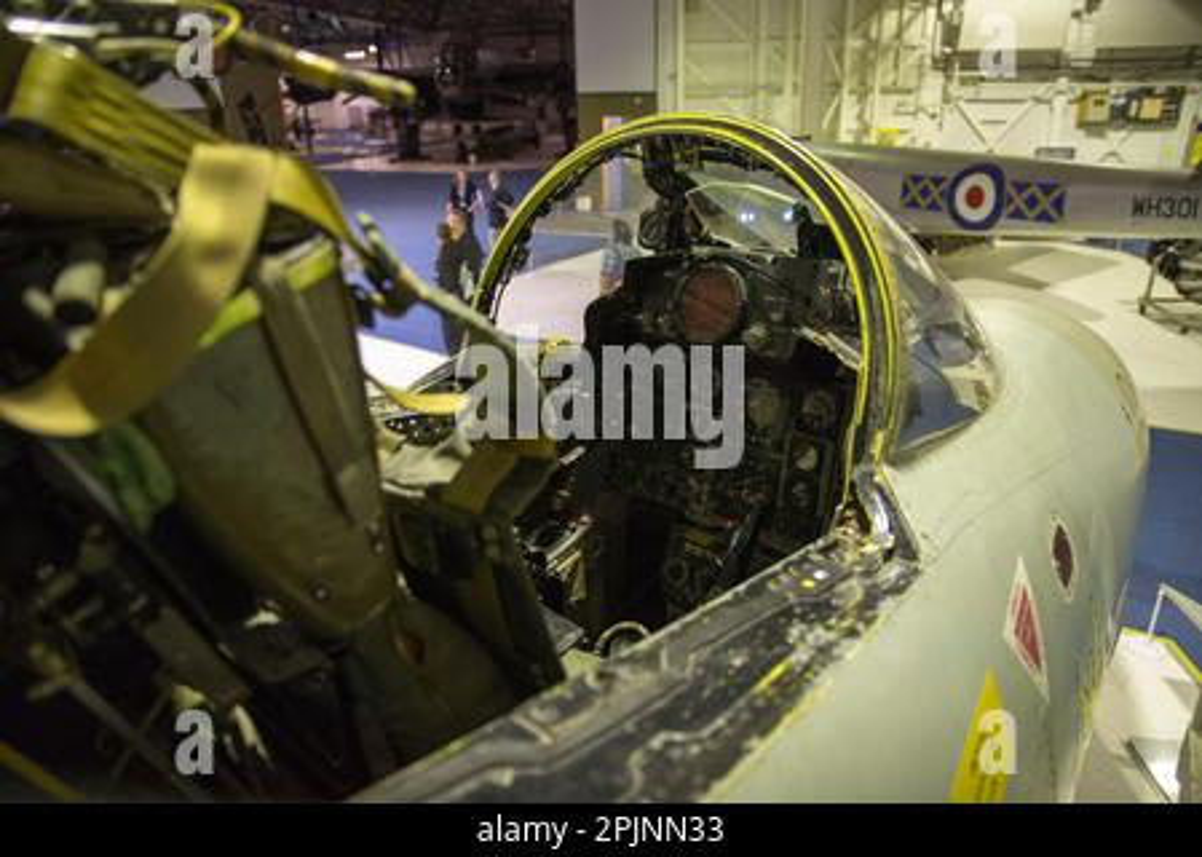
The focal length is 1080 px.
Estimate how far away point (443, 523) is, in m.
1.14
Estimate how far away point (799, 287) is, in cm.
168.4
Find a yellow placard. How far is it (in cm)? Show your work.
Location: (981, 748)
Endpoints: (975, 802), (991, 670)
Span in the image = √((991 - 975)² + (802 - 670)²) = 133 px
Physical span ≈ 14.2 cm
Distance from the camera = focal length · physical span / span in the image = 1080 · 14.2 / 133 = 115.3 cm
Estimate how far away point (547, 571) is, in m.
1.75
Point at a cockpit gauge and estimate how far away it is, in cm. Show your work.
Location: (710, 303)
Endpoints: (697, 344), (724, 266)
Span in the image = √((724 - 697)² + (344 - 266)²) = 83 px
Physical span ≈ 13.1 cm
Distance from the camera = focal length · physical span / span in the image = 1080 · 13.1 / 83 = 170.5 cm
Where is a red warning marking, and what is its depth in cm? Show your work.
Location: (1026, 628)
Endpoints: (1018, 561), (1045, 697)
Span in the image = √((1045 - 1018)² + (697 - 561)²) = 139 px
Physical span ≈ 16.7 cm
Distance from the camera = focal length · physical span / span in the image = 1080 · 16.7 / 139 = 129.8 cm
